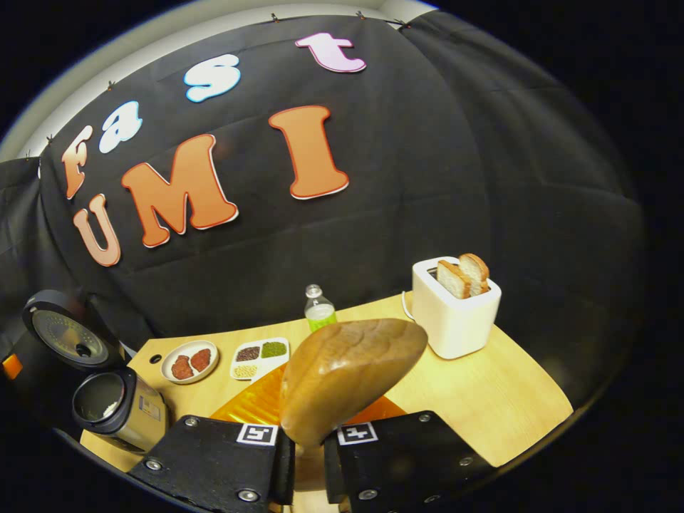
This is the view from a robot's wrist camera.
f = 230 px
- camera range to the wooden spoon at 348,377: 60 mm.
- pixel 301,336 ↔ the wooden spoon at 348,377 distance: 589 mm.
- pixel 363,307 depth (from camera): 689 mm.
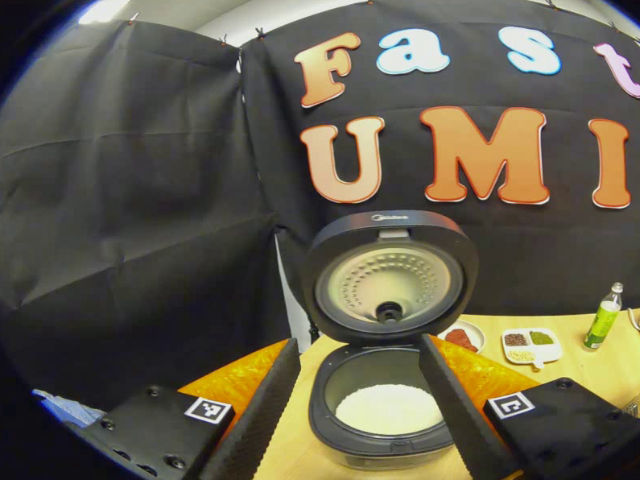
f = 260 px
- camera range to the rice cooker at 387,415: 324 mm.
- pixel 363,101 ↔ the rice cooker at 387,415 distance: 947 mm.
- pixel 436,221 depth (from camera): 256 mm.
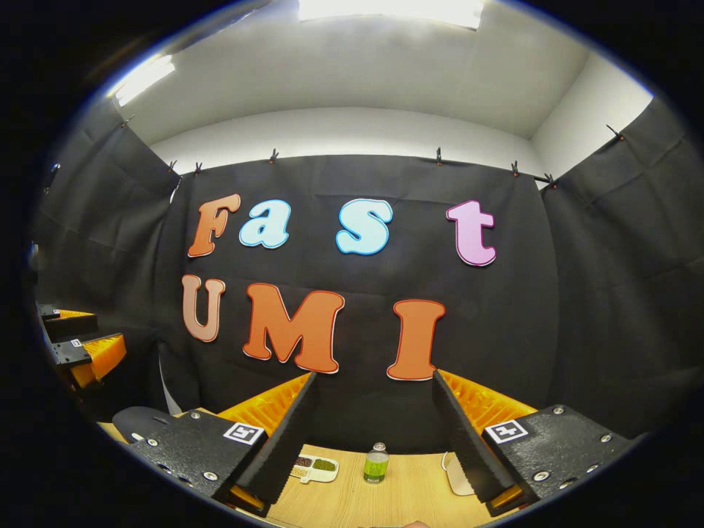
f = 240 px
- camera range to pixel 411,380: 657 mm.
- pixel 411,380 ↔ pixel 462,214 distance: 740 mm.
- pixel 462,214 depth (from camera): 865 mm.
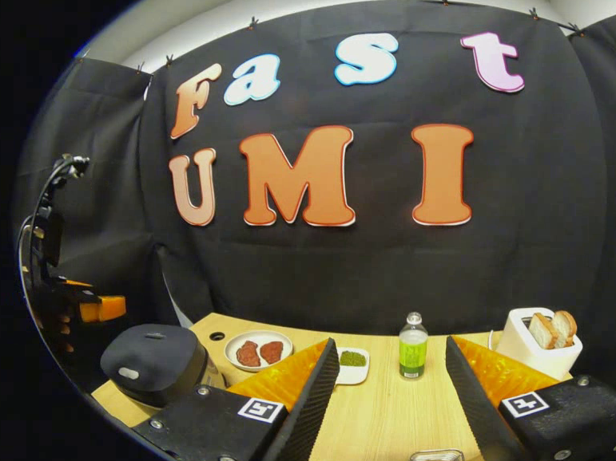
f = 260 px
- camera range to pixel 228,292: 920 mm.
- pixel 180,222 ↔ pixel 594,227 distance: 1487 mm.
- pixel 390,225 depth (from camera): 670 mm.
